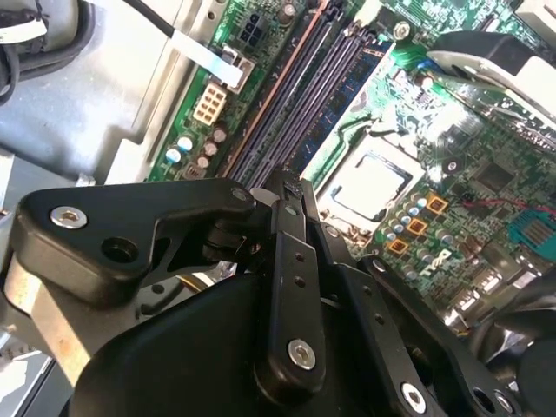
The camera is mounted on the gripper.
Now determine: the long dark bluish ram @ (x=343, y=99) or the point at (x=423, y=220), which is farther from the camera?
The point at (x=423, y=220).
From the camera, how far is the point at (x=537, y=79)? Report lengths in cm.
~11.8 cm.
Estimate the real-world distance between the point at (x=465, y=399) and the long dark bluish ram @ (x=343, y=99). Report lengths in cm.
~14.5 cm.
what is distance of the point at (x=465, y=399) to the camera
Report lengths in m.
~0.074 m.
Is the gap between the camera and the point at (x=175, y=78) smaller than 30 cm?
Yes.
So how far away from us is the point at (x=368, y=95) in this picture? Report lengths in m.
~0.186 m.
